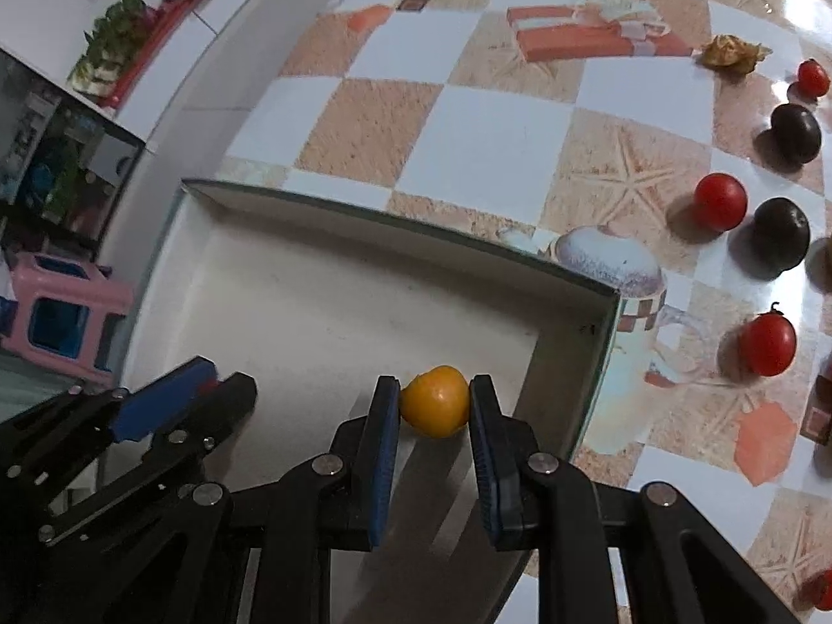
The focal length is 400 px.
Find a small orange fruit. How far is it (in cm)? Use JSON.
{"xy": [435, 400], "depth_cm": 10.6}
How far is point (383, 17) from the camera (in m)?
0.211
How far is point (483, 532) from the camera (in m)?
0.123
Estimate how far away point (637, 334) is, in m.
0.128
